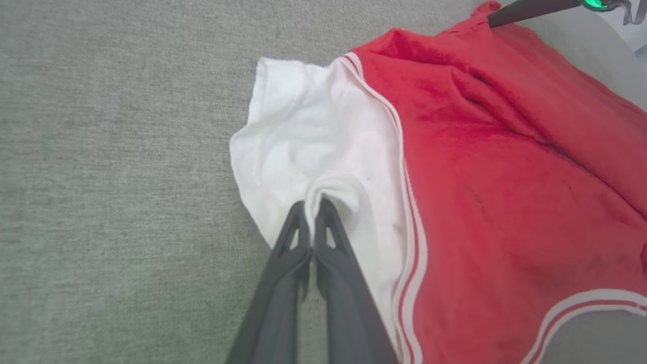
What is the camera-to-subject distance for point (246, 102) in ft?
0.506

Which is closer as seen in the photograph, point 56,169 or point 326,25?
point 56,169

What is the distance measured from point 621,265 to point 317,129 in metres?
0.247

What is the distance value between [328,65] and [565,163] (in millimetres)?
201

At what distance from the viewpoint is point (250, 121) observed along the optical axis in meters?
0.148

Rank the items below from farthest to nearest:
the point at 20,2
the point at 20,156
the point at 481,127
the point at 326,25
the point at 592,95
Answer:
the point at 592,95 → the point at 481,127 → the point at 326,25 → the point at 20,2 → the point at 20,156

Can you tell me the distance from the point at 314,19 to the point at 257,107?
0.275ft

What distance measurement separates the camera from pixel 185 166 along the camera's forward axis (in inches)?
5.24

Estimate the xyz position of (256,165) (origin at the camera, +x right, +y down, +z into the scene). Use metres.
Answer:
(-0.031, -0.008, 0.140)

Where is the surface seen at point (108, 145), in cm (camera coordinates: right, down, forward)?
(-9.1, -1.5, 12.5)

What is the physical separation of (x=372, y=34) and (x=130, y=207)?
180mm

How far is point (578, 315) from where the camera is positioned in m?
0.192

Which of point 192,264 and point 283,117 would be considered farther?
point 283,117

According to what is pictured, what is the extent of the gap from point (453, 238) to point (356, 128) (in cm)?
8.4

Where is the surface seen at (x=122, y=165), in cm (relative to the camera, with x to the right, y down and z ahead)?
(-8.4, -0.7, 12.5)

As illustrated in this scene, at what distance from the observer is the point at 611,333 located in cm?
20.0

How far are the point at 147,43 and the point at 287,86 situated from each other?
0.071m

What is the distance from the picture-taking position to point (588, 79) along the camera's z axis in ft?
0.938

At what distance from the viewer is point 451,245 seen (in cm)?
16.7

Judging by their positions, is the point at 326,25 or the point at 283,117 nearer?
the point at 283,117

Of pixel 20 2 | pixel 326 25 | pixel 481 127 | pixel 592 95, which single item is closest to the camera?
pixel 20 2

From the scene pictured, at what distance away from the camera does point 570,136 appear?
22.2 centimetres

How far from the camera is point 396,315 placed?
14.0cm
